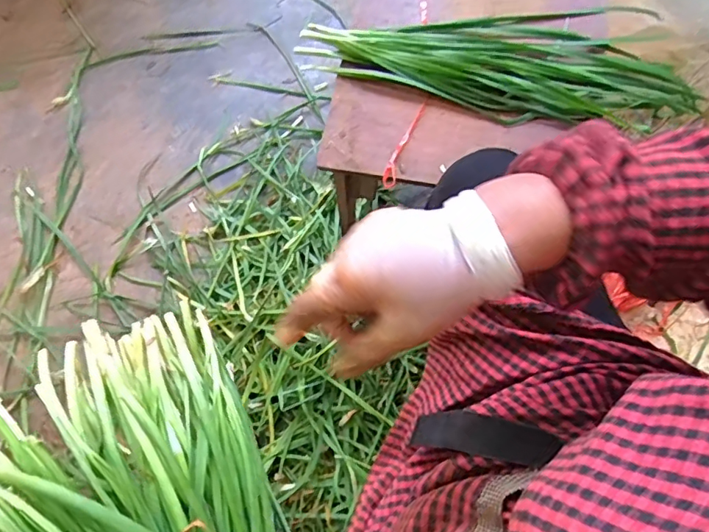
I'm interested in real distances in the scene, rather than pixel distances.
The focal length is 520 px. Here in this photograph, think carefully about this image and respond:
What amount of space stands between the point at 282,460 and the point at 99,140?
0.67 meters

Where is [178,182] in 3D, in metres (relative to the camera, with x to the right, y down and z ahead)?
(-0.307, -0.146, 0.920)

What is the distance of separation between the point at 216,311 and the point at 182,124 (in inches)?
15.05

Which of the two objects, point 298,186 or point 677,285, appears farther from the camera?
point 298,186

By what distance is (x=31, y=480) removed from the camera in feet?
0.85

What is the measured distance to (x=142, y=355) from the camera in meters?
0.35

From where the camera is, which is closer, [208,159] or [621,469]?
[621,469]

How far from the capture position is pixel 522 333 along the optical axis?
1.429 ft

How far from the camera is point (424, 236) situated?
282 millimetres

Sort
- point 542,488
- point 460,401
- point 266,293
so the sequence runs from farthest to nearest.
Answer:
point 266,293 → point 460,401 → point 542,488

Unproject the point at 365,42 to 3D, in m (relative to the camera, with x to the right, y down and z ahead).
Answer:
(0.014, -0.275, 0.639)

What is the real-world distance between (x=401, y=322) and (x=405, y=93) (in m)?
0.41

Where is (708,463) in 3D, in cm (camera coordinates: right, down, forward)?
(14.3, 8.0, 20.1)

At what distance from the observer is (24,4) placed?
41.62 inches

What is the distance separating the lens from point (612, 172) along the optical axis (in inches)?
10.18

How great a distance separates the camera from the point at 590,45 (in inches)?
25.47

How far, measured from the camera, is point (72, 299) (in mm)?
875

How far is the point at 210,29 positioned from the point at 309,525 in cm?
93.0

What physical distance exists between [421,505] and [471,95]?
1.519ft

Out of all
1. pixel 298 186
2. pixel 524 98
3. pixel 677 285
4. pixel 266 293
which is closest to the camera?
pixel 677 285

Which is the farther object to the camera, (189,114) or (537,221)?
(189,114)

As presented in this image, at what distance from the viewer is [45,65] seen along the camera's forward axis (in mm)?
1026

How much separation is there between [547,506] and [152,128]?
0.95m
